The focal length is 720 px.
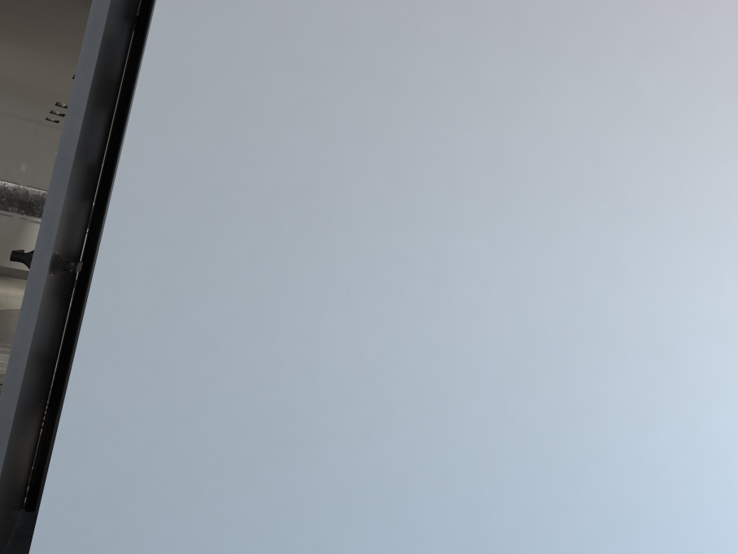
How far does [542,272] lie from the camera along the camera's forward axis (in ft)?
5.51

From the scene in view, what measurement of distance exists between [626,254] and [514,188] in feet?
1.18

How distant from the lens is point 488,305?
1.64 metres

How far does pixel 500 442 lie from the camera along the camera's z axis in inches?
65.7

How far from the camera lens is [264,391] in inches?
58.9

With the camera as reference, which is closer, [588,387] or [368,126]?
[368,126]

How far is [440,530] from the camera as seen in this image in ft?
5.36

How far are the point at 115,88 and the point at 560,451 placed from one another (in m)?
1.96

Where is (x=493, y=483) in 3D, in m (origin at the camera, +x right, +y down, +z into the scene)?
(0.29, 0.49, 1.67)

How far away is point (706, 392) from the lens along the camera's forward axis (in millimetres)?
1853

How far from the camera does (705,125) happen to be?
180 centimetres

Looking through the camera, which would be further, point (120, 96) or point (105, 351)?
point (120, 96)

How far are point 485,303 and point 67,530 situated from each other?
0.95 m

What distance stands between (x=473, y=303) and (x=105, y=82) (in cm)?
136

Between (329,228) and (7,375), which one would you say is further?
(7,375)

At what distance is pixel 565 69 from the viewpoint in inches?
65.7

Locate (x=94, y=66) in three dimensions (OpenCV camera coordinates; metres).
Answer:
(-0.69, -0.54, 1.93)

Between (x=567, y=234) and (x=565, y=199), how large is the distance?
8cm

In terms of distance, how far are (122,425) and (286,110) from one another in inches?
27.1

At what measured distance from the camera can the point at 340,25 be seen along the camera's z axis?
150 centimetres

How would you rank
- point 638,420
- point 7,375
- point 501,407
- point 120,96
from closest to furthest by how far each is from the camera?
point 501,407, point 638,420, point 7,375, point 120,96

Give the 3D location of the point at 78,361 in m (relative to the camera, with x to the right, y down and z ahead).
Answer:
(-0.53, 0.16, 1.39)

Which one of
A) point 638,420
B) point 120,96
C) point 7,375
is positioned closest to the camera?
point 638,420
